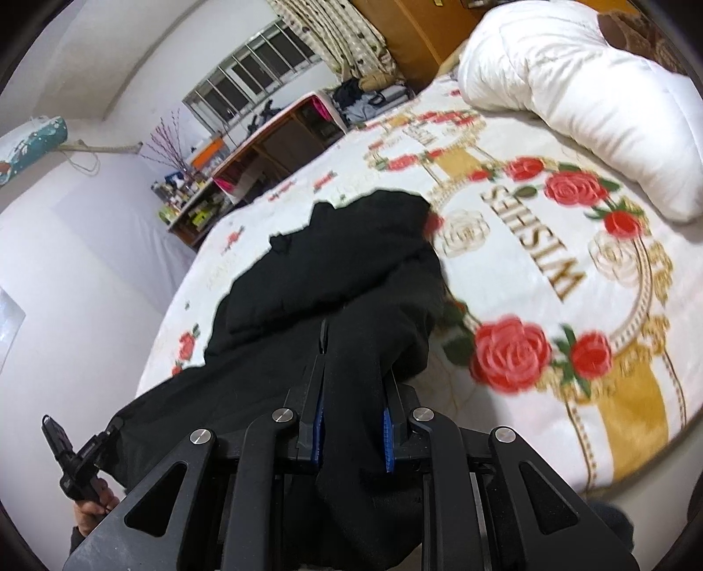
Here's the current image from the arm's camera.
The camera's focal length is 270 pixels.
What is the true 3D distance from point (484,175) to point (172,239)? I need it in cm. Digits only. Answer: 217.1
how far point (240,224) from point (122,238)
I need it in cm. Digits only. Answer: 105.7
From where this photo was taken, how far away is point (240,224)? I need it in cm. Digits only. Answer: 121.8
Estimate, in the real 3D scene, the distance from point (392,283) to point (509,360). I need it in cm. Digits only. Answer: 17.8
